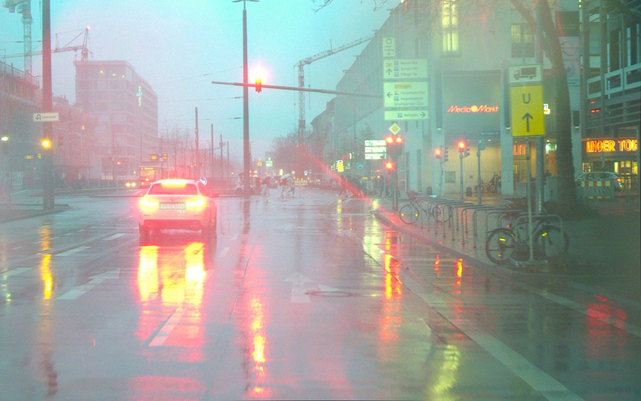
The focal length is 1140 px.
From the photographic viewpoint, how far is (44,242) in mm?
50538

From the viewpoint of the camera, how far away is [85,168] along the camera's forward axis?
167ft

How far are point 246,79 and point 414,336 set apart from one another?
13616 mm

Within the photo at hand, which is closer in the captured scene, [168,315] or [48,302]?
[168,315]

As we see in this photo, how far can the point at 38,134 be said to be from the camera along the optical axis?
50.4 metres

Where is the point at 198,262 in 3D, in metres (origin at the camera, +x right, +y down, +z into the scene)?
(-3.03, 1.66, 28.99)

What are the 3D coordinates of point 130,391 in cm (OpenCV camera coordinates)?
(-137, 141, 832)

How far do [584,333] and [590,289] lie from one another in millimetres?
752

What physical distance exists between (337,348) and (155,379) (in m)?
42.8

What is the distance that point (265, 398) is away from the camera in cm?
814

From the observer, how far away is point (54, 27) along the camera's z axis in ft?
165

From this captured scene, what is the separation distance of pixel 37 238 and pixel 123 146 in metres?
5.50

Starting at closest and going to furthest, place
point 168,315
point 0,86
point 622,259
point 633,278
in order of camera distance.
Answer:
point 633,278 → point 622,259 → point 168,315 → point 0,86

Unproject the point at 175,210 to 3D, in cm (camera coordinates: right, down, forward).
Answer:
(-362, 35, 2896)

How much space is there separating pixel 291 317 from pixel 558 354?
3223 cm

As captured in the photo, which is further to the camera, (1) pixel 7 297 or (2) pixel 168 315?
(1) pixel 7 297

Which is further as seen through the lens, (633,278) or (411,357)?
(411,357)

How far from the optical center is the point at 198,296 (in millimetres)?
28909

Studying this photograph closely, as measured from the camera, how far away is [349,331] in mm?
51306

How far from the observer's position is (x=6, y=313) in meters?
50.1

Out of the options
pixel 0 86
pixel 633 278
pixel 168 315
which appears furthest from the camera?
pixel 0 86

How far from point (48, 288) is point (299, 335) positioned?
11.3 m

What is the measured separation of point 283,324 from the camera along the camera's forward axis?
51242 millimetres
